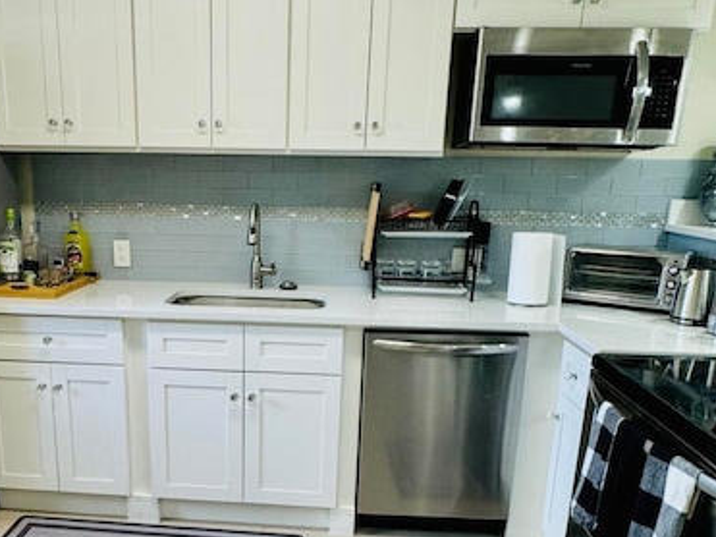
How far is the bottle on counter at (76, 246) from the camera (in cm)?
303.1
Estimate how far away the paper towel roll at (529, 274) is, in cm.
262.1
